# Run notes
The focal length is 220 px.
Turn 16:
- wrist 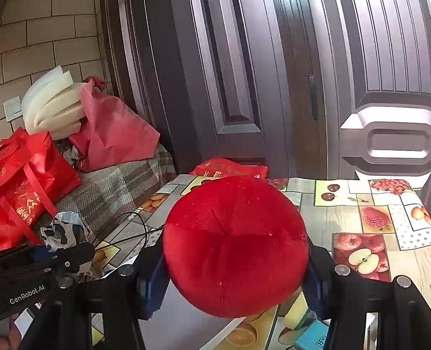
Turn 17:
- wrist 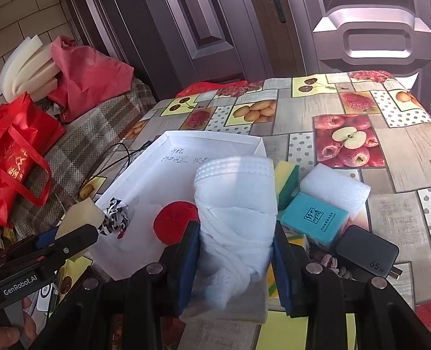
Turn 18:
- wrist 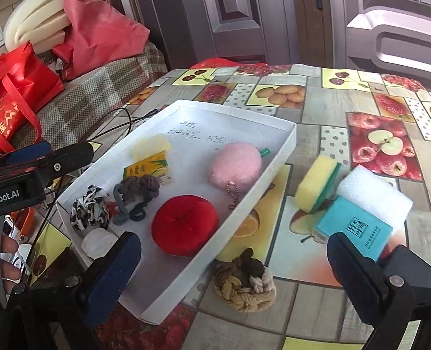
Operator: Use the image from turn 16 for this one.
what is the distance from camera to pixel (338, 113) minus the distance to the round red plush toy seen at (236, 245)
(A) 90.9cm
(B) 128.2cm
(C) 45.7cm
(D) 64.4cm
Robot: D
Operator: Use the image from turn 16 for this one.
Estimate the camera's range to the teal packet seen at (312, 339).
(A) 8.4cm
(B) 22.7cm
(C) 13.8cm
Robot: B
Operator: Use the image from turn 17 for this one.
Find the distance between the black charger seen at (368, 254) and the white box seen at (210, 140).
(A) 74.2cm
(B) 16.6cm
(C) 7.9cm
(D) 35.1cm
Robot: D
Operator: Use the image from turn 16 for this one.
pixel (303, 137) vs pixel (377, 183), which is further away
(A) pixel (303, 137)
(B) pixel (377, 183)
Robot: A
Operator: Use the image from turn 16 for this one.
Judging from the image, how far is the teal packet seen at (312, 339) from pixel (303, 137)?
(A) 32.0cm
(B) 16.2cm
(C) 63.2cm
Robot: C
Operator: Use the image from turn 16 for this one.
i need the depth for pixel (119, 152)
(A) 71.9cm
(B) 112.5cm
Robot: A
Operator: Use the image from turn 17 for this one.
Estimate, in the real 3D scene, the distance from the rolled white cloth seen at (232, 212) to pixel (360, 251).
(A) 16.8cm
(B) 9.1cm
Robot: A
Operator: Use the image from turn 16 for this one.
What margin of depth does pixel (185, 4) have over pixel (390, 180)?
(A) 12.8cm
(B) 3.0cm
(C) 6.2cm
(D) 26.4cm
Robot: D
